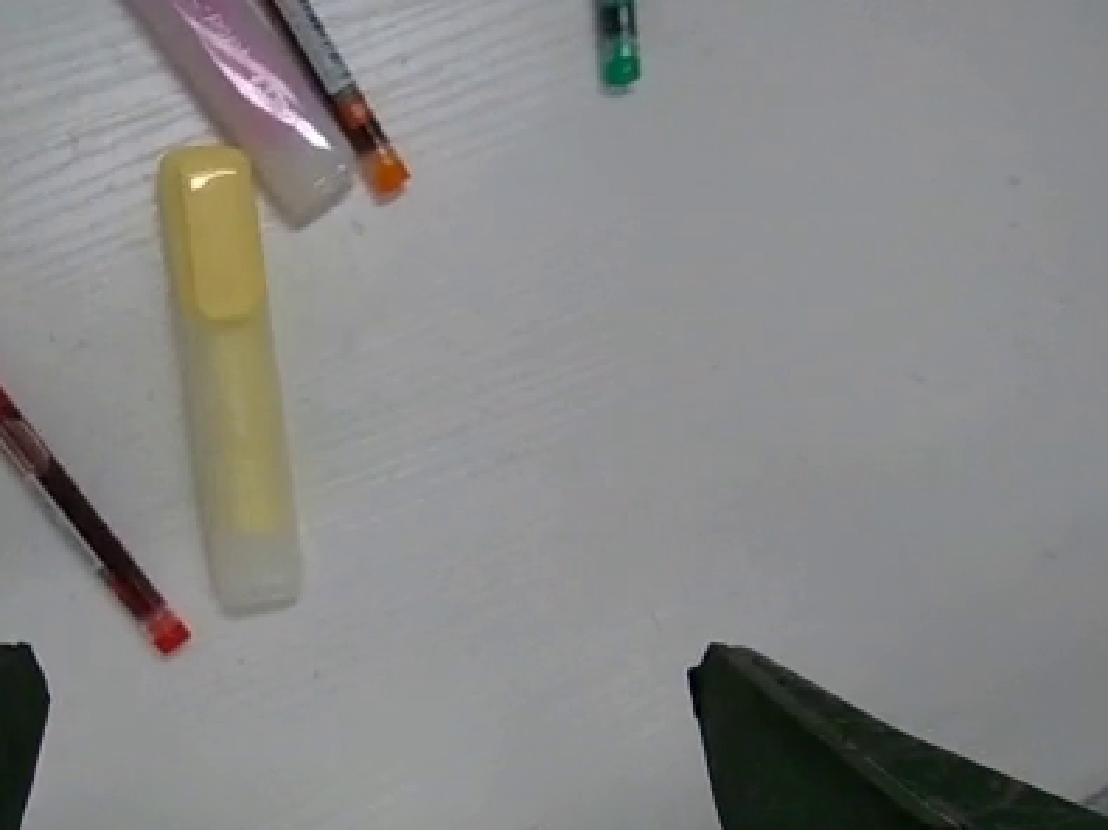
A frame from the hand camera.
Someone behind the camera is looking at the green-capped pen seen at x=612, y=15. Which way should they turn their head to see the yellow highlighter seen at x=214, y=259, left or right?
Answer: left
Suppose the yellow highlighter seen at x=214, y=259 gets nudged to the right in the picture; would it end up more centred?
Answer: yes
